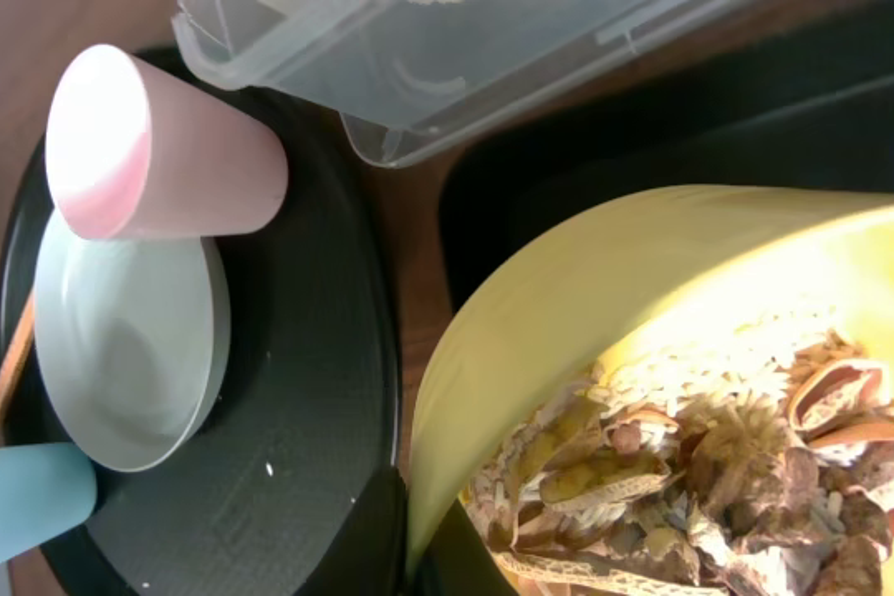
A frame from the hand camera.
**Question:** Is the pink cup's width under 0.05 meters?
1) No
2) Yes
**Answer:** 1)

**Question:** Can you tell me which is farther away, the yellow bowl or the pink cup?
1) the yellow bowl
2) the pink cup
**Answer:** 2)

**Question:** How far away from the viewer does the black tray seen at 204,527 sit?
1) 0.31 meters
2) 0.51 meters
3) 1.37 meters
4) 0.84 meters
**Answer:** 1)

